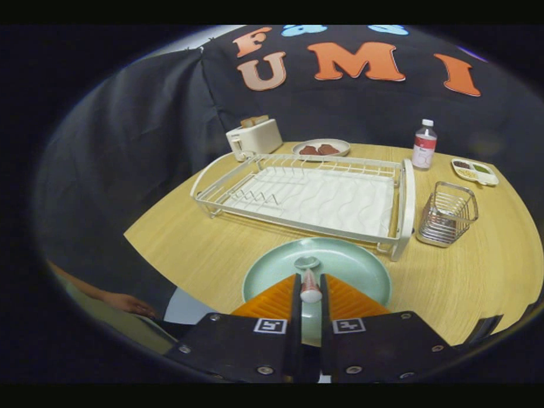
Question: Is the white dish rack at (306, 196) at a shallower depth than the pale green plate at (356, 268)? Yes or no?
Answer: no

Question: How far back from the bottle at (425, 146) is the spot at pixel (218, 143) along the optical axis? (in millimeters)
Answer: 714 mm

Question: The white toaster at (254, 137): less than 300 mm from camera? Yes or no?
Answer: no

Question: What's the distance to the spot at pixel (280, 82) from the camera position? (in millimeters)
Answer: 682 mm

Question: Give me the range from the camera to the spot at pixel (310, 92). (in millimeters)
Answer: 650 mm

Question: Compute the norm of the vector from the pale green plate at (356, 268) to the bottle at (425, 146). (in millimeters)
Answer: 409 mm

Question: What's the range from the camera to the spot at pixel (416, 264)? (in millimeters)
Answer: 218 mm

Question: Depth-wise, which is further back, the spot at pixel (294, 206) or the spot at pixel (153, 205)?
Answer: the spot at pixel (153, 205)

